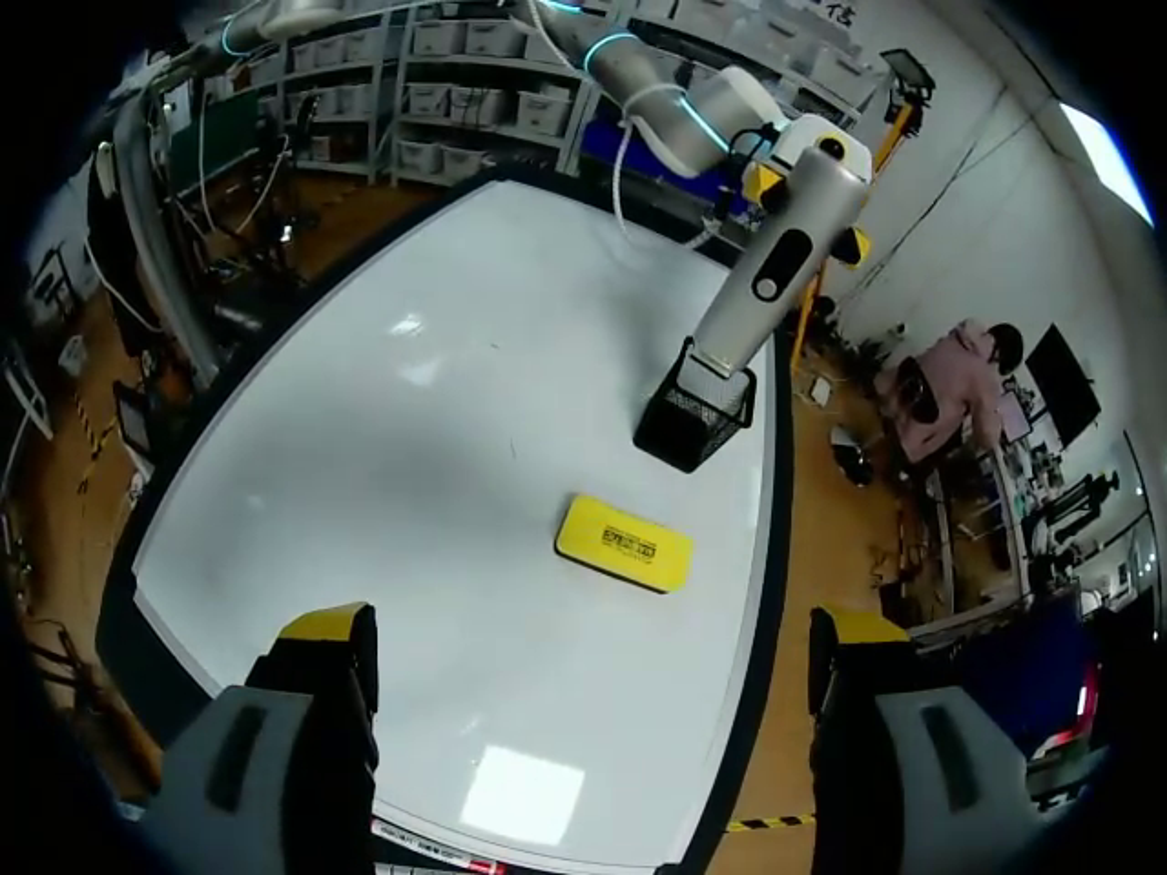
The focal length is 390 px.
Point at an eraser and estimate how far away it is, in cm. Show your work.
Pixel: (624, 545)
Edges: (614, 575), (637, 515)
Span in pixels = √((637 - 614)² + (575 - 515)²) = 64 px
True span ≈ 5.3 cm
Distance from the camera = focal length · true span / span in pixels = 390 · 5.3 / 64 = 32.3 cm
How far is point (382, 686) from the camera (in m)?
0.212
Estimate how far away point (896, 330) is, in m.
2.056
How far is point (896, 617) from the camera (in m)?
1.282
